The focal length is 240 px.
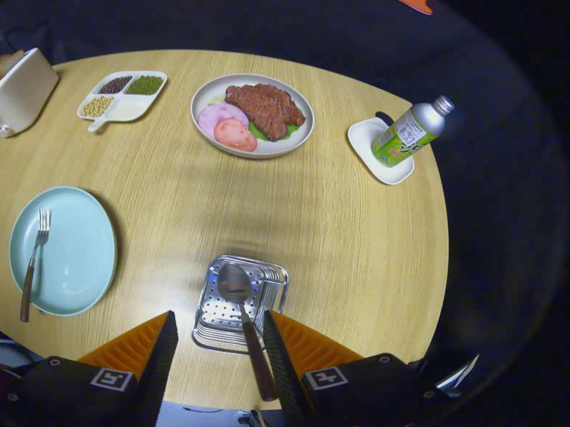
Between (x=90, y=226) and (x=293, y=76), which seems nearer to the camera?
(x=90, y=226)

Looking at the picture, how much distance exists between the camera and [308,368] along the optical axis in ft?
0.262

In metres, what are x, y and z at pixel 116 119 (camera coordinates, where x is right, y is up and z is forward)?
(-0.266, 0.189, 0.296)

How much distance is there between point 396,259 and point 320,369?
1.121ft

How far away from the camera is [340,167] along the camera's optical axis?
395 millimetres

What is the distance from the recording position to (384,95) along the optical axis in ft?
1.734

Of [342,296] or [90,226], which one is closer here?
[90,226]

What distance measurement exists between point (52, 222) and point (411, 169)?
24.79 inches

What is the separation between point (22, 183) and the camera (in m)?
0.222

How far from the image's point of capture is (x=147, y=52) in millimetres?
388

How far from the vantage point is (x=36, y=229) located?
8.25 inches

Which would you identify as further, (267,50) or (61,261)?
(267,50)

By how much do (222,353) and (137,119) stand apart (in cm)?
44.2

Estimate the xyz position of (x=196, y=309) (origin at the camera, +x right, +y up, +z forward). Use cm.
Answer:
(-10.4, -13.9, 26.2)

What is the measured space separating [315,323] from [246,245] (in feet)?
0.524

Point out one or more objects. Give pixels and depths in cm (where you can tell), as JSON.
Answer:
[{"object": "divided snack tray", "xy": [123, 95], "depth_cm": 30.8}, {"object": "round wooden table", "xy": [185, 189], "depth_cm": 31.0}, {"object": "fork", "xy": [33, 261], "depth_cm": 18.9}, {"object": "wire cutlery holder", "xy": [219, 311]}, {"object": "bottle", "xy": [409, 132], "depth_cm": 31.6}, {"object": "light blue plate", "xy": [75, 254], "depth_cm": 22.8}]

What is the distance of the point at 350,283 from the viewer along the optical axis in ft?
1.093

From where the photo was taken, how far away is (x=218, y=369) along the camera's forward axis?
0.242m
